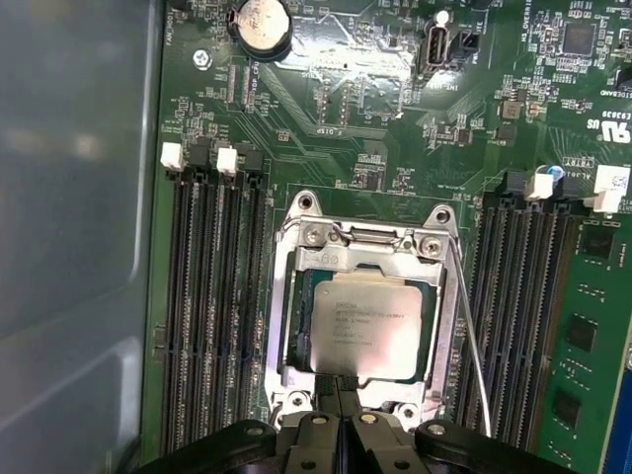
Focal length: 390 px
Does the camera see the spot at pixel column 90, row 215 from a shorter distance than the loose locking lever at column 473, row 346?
Yes.
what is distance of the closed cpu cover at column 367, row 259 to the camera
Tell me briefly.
Roughly 6.1 inches.
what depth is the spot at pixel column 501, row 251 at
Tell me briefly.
6.2 inches from the camera.
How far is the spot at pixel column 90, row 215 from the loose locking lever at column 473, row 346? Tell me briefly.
It's about 6.0 inches.
